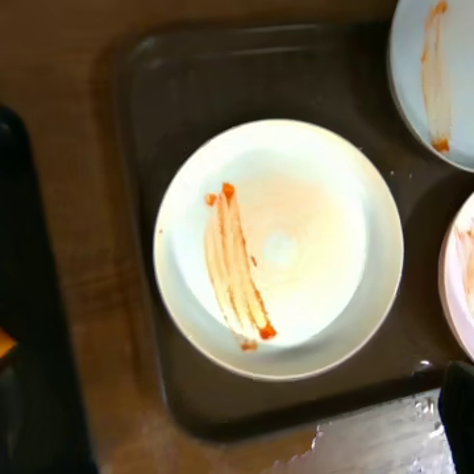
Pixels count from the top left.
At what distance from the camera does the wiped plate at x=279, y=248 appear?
Approx. 0.329 m.
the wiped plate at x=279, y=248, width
Approx. 0.188 m.
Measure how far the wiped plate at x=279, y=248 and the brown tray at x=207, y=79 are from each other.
Approx. 0.139 m.
